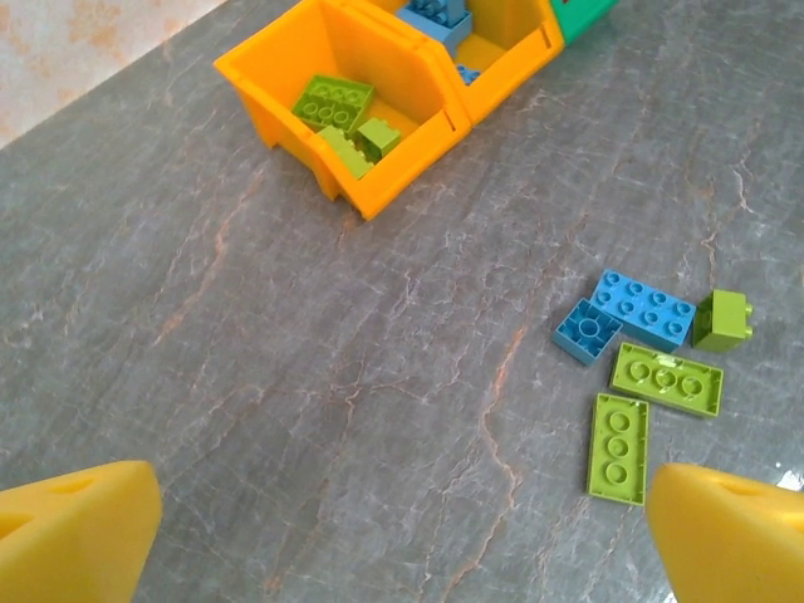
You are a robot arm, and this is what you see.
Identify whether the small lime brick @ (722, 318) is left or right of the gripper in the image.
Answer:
right
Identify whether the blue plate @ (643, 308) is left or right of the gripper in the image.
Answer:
right
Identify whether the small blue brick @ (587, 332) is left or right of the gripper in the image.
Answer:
right
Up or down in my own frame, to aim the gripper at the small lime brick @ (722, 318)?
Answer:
down
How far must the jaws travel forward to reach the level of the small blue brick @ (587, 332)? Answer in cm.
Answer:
23.2 cm
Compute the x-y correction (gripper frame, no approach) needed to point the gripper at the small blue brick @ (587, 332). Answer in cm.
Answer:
12.8 cm right, then 9.5 cm down
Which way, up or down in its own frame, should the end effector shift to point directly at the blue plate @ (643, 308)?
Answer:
down
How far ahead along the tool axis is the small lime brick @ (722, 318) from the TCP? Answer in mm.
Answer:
211 mm
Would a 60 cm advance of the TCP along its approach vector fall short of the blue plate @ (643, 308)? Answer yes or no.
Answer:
no
